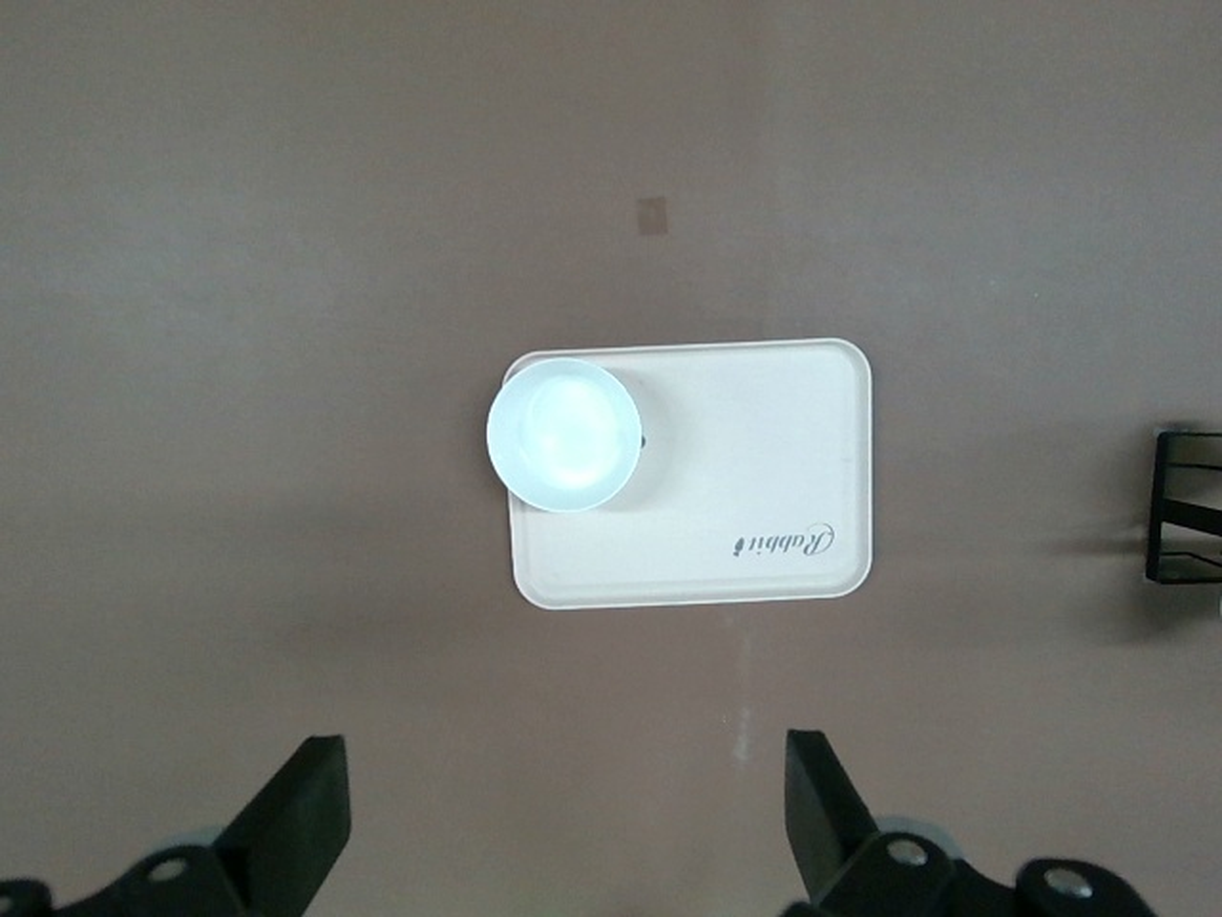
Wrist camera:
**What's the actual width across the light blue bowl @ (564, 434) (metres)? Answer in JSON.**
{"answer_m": 0.119}

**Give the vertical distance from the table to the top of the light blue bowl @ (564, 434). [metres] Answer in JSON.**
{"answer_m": 0.046}

